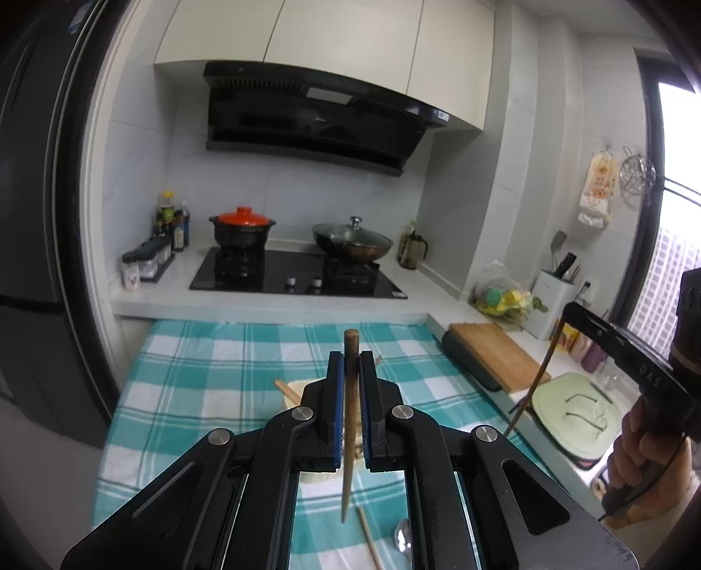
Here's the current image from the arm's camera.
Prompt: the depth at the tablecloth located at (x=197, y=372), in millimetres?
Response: Approximately 507 mm.

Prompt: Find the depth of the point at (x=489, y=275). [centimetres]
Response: Depth: 97 cm.

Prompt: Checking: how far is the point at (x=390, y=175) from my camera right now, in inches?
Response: About 46 in.

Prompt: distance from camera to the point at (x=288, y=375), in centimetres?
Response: About 58 cm from the camera.

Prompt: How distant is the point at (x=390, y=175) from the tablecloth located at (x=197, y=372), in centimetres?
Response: Around 111 cm, point to point.

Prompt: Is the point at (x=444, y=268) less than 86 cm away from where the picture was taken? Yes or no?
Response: No

